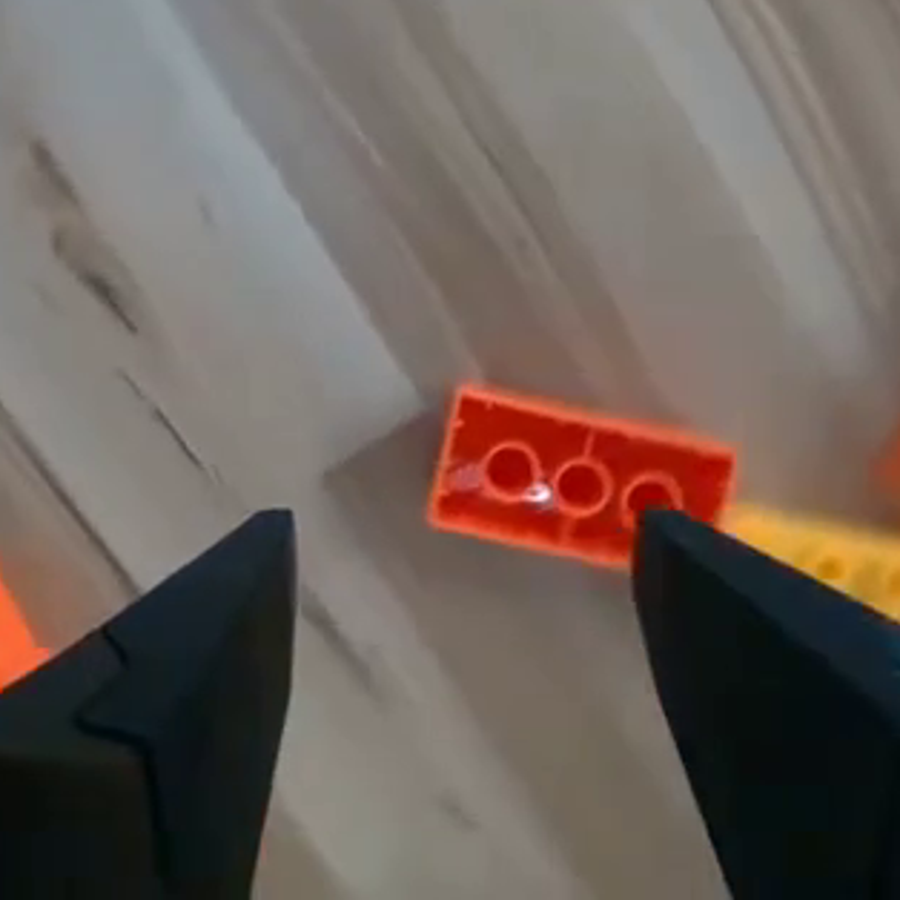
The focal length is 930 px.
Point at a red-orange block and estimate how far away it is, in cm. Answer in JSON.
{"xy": [580, 477], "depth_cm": 21.1}
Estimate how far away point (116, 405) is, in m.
0.233
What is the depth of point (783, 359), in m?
0.222
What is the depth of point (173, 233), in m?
0.227
